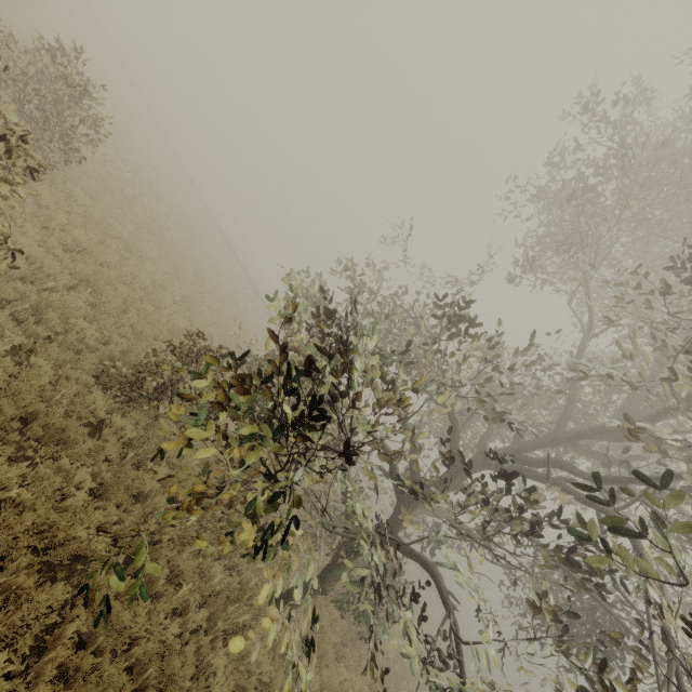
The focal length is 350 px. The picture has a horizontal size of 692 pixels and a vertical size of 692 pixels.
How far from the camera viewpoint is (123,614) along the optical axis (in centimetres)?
479

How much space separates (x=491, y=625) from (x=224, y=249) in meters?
33.3

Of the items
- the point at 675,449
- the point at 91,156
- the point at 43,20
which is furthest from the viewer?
the point at 43,20

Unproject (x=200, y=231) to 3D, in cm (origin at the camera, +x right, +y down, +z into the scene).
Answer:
(-1147, -900, 2730)

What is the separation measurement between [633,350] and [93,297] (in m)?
12.8

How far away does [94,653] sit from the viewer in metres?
4.86

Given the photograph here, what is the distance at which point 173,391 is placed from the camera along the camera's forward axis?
26.5 ft

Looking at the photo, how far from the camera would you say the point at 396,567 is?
12.4 meters

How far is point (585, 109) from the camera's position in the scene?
796 centimetres

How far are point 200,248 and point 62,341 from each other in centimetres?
1807

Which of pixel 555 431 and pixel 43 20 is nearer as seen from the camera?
pixel 555 431

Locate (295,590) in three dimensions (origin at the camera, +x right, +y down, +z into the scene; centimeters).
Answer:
(-64, 313, 442)

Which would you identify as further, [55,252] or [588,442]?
[588,442]

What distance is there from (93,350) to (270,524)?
7.10m

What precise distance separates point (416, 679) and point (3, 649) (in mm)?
18169

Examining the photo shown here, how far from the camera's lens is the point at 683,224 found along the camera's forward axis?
30.6ft

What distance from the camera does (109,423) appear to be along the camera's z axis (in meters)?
7.41

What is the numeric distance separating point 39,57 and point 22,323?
6.53 meters

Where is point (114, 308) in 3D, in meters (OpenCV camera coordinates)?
(-6.09, -0.98, 9.09)

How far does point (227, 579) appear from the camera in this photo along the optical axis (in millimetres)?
7188

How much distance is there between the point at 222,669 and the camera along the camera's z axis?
5824 millimetres

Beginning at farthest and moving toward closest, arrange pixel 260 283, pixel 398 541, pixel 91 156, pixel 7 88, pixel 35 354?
pixel 260 283 > pixel 91 156 > pixel 7 88 > pixel 35 354 > pixel 398 541

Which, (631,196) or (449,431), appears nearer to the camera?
(449,431)
